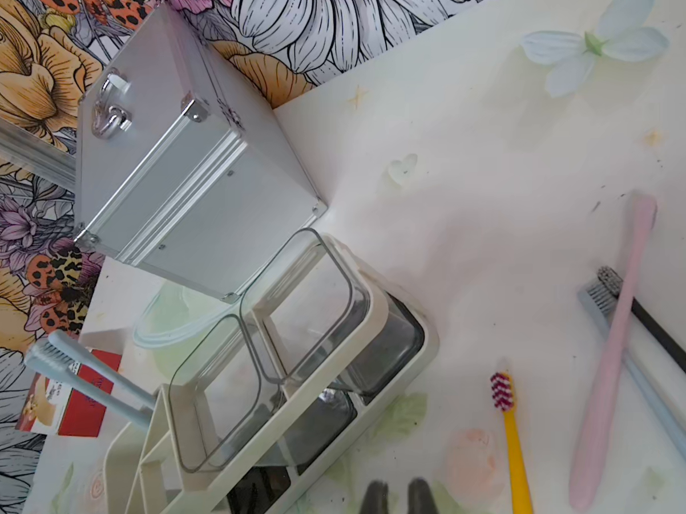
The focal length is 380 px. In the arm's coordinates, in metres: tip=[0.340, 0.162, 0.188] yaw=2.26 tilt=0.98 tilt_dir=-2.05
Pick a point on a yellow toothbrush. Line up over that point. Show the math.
Yellow toothbrush: pixel (521, 483)
Going straight down, the gripper lands at: (542, 471)
Error right in the picture ≈ -0.013 m
Error up in the picture ≈ -0.006 m
Picture right, in the arm's axes = (cos(yaw), sin(yaw)) = (cos(2.26), sin(2.26)) = (-0.636, 0.772)
Picture up, in the arm's axes = (-sin(yaw), cos(yaw)) = (-0.772, -0.636)
Move = error right × picture right + error up × picture up = -0.013 × (-0.636, 0.772) + (-0.006) × (-0.772, -0.636) = (0.013, -0.006) m
Target = tip + move = (0.340, 0.162) + (0.013, -0.006) = (0.353, 0.156) m
Distance to move = √(0.013² + (-0.006)²) = 0.014 m
Already lined up (within 0.02 m)? 0.014 < 0.02, so yes
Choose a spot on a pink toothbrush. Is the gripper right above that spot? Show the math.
Pink toothbrush: pixel (609, 365)
Going straight down, the gripper lands at: (542, 471)
Error right in the picture ≈ 0.048 m
Error up in the picture ≈ 0.056 m
Picture right, in the arm's axes = (cos(yaw), sin(yaw)) = (cos(2.26), sin(2.26)) = (-0.636, 0.772)
Picture up, in the arm's axes = (-sin(yaw), cos(yaw)) = (-0.772, -0.636)
Move = error right × picture right + error up × picture up = 0.048 × (-0.636, 0.772) + 0.056 × (-0.772, -0.636) = (-0.074, 0.001) m
Target = tip + move = (0.340, 0.162) + (-0.074, 0.001) = (0.266, 0.163) m
Distance to move = √((-0.074)² + 0.001²) = 0.074 m
Lined up (within 0.02 m)? 0.074 ≥ 0.02, so no
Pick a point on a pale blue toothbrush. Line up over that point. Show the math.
Pale blue toothbrush: pixel (685, 453)
Going straight down, the gripper lands at: (542, 471)
Error right in the picture ≈ 0.077 m
Error up in the picture ≈ 0.010 m
Picture right, in the arm's axes = (cos(yaw), sin(yaw)) = (cos(2.26), sin(2.26)) = (-0.636, 0.772)
Picture up, in the arm's axes = (-sin(yaw), cos(yaw)) = (-0.772, -0.636)
Move = error right × picture right + error up × picture up = 0.077 × (-0.636, 0.772) + 0.010 × (-0.772, -0.636) = (-0.057, 0.053) m
Target = tip + move = (0.340, 0.162) + (-0.057, 0.053) = (0.283, 0.215) m
Distance to move = √((-0.057)² + 0.053²) = 0.078 m
Already lined up (within 0.02 m)? 0.078 ≥ 0.02, so no
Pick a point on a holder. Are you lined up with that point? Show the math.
Holder: pixel (135, 490)
Going straight down, the gripper lands at: (542, 471)
Error right in the picture ≈ -0.236 m
Error up in the picture ≈ -0.013 m
Picture right, in the arm's axes = (cos(yaw), sin(yaw)) = (cos(2.26), sin(2.26)) = (-0.636, 0.772)
Picture up, in the arm's axes = (-sin(yaw), cos(yaw)) = (-0.772, -0.636)
Move = error right × picture right + error up × picture up = -0.236 × (-0.636, 0.772) + (-0.013) × (-0.772, -0.636) = (0.160, -0.174) m
Target = tip + move = (0.340, 0.162) + (0.160, -0.174) = (0.500, -0.012) m
Distance to move = √(0.160² + (-0.174)²) = 0.236 m
Lined up (within 0.02 m)? 0.236 ≥ 0.02, so no
